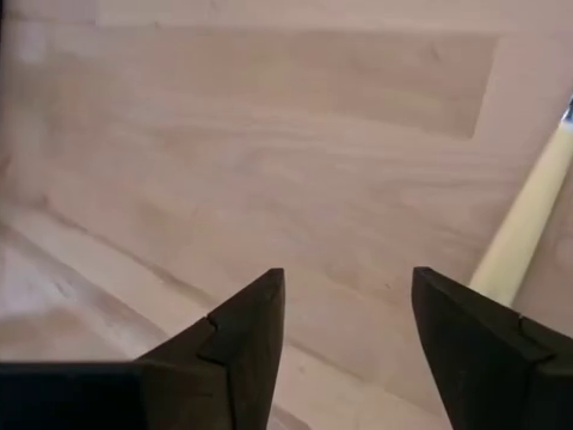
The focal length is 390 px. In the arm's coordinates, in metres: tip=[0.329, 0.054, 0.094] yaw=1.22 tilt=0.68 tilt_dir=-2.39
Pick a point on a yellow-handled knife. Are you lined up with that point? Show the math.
Yellow-handled knife: at (500, 274)
Going straight down, the gripper lands at: (450, 243)
Offset right in the image ~ 0.023 m
Offset up in the image ~ -0.013 m
Image right, in the arm's axes = (cos(yaw), sin(yaw)) = (cos(1.22), sin(1.22)) = (0.344, 0.939)
Image up, in the arm's axes = (-sin(yaw), cos(yaw)) = (-0.939, 0.344)
Move = offset right * image right + offset up * image up = 0.023 * (0.344, 0.939) + (-0.013) * (-0.939, 0.344) = (0.020, 0.017) m
Target = tip + move = (0.329, 0.054) + (0.020, 0.017) = (0.349, 0.071) m
Distance to move = sqrt(0.020**2 + 0.017**2) = 0.026 m
Lined up (within 0.02 m)? 0.026 >= 0.02, so no
